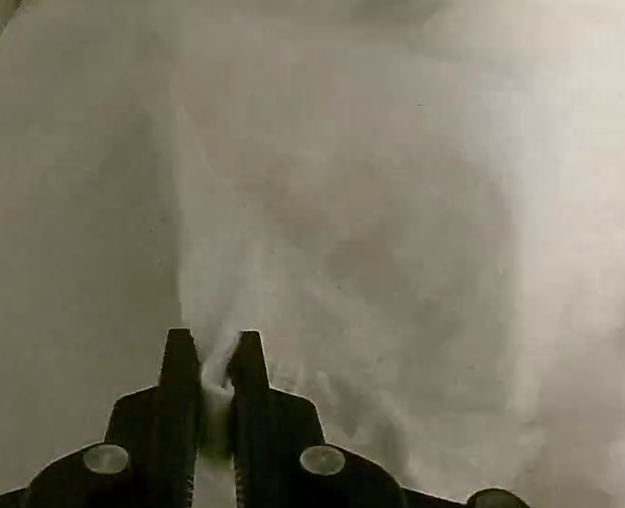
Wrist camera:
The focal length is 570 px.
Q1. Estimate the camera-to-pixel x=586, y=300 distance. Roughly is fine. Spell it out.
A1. thirteen centimetres

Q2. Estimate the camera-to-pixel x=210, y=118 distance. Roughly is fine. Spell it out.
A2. thirteen centimetres

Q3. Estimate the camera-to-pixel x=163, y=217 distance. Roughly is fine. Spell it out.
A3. thirteen centimetres

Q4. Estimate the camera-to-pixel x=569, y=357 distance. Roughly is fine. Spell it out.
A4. thirteen centimetres

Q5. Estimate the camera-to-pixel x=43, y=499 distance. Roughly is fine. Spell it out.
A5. seven centimetres

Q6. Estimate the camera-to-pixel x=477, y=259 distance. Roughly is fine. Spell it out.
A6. thirteen centimetres

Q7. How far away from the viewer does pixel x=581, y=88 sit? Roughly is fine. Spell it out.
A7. fifteen centimetres

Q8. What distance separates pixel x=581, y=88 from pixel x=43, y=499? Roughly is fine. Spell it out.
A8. sixteen centimetres

